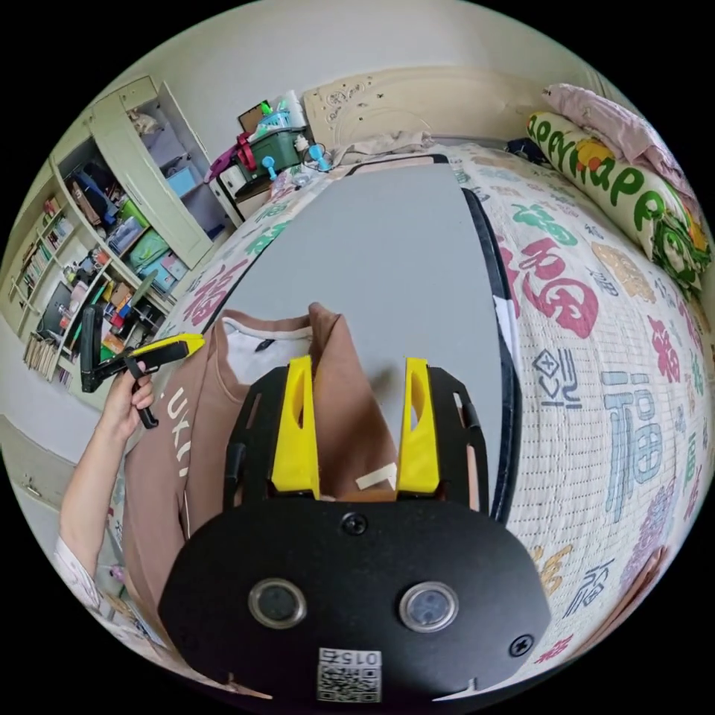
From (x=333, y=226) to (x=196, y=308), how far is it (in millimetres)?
410

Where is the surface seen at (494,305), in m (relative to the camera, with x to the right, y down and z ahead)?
(0.159, -0.066, 0.210)

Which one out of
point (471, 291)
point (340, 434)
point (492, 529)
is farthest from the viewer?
point (471, 291)

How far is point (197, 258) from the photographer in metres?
1.730

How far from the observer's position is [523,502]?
0.122 metres

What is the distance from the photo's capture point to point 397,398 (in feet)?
0.630

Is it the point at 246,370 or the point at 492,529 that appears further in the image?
the point at 246,370

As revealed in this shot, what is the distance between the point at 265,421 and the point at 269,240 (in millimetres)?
589

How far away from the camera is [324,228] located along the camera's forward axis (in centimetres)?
41.9

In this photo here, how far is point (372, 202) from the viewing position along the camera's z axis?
430 mm

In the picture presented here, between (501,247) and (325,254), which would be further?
(325,254)

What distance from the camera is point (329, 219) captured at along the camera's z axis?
43.9cm

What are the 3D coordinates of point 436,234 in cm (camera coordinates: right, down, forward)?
(13.0, -21.3, 30.0)

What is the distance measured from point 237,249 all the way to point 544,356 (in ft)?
2.627

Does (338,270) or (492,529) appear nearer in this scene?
(492,529)

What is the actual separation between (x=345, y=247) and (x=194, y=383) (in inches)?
13.63

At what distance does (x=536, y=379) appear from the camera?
0.166 m

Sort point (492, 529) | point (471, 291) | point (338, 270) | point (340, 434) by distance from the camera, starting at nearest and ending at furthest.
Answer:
point (492, 529)
point (340, 434)
point (471, 291)
point (338, 270)

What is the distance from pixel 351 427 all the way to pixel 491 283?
0.243 m

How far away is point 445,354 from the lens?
0.659 feet

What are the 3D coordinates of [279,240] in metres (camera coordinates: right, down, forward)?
(-0.200, -0.309, 0.461)

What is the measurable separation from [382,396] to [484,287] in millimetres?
187

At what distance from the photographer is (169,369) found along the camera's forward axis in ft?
1.085
